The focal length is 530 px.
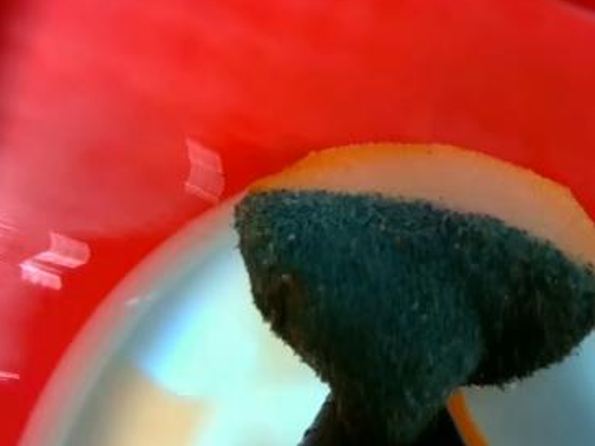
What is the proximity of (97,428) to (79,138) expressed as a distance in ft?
0.251

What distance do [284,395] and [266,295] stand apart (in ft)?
0.267

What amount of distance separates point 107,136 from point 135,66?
21 millimetres

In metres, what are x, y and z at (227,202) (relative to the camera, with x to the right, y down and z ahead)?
(-0.019, -0.006, 0.157)

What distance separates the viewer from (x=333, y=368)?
0.075 metres

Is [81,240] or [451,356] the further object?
[81,240]

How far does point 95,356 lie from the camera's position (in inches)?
5.91

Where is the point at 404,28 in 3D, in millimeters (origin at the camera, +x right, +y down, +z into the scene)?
(34, -62, 167)

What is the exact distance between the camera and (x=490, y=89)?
0.564 feet

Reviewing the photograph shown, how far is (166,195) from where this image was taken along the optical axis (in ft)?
0.508

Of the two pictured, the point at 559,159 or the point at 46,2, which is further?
the point at 559,159

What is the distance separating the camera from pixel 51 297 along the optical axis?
149mm

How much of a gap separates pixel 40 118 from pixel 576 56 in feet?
0.562

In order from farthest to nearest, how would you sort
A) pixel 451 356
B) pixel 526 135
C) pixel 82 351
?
pixel 526 135 → pixel 82 351 → pixel 451 356

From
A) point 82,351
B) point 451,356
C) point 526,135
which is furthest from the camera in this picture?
point 526,135

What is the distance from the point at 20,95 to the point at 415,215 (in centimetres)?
11.9

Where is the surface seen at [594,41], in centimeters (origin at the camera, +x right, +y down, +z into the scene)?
(10.8, -6.7, 17.9)

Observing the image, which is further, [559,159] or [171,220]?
[559,159]

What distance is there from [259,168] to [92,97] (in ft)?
0.155

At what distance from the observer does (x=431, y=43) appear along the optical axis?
0.169 metres

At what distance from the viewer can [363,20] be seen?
16.5 cm

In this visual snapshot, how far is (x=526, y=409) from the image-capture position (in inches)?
6.58

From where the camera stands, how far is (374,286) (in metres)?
0.075
